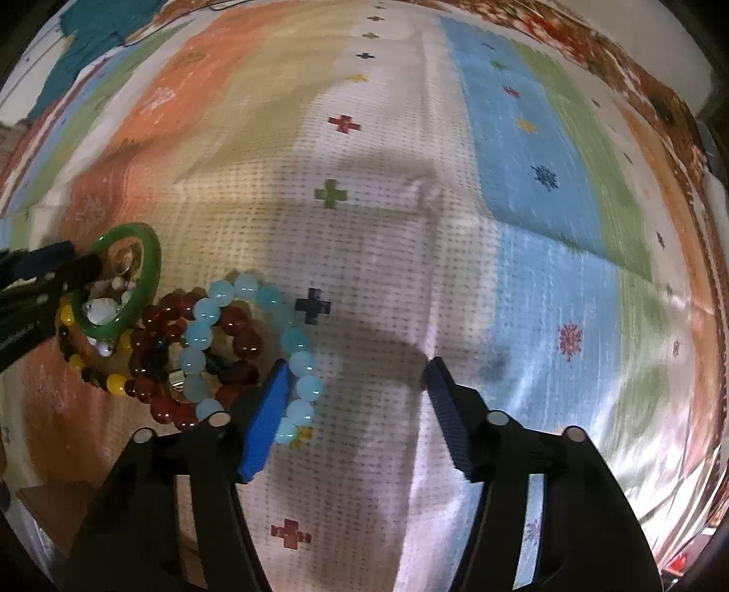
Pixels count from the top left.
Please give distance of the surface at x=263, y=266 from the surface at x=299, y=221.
27 mm

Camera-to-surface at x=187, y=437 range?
63 mm

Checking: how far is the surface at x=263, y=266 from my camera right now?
124 mm

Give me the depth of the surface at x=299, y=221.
129 mm

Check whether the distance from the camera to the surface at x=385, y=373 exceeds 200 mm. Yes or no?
no

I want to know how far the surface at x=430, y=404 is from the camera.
113 mm

